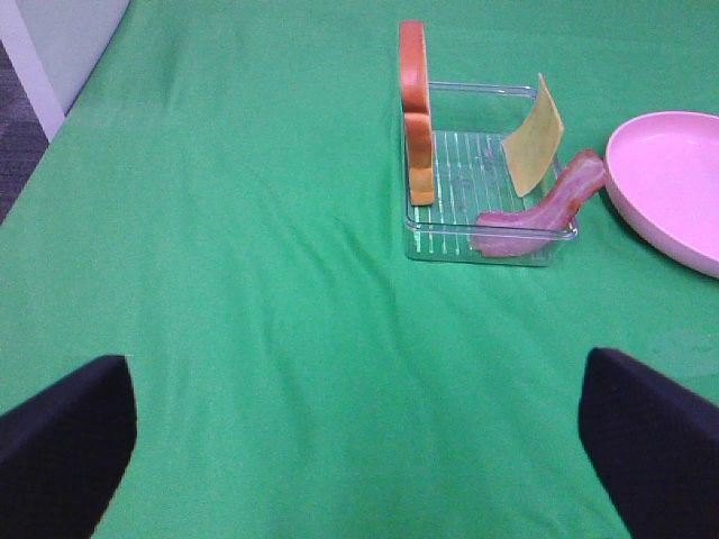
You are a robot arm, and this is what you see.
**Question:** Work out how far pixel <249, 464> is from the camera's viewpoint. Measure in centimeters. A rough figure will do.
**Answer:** 35 centimeters.

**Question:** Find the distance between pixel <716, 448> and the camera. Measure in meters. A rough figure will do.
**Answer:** 0.08 meters.

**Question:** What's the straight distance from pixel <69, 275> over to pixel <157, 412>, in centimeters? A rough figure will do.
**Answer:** 14 centimeters.

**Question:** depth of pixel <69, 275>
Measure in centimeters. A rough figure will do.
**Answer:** 44 centimeters.

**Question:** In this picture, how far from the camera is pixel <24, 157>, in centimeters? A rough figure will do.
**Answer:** 137 centimeters.

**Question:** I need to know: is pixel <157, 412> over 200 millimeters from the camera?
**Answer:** Yes.

